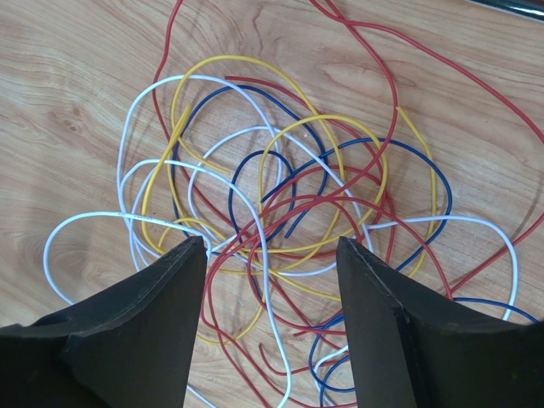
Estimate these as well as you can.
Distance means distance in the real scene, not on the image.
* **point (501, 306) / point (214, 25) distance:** 21.1 cm
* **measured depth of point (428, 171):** 19.6 cm
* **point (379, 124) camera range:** 19.7 cm
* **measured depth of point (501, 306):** 20.0 cm
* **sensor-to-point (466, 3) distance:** 17.4 cm
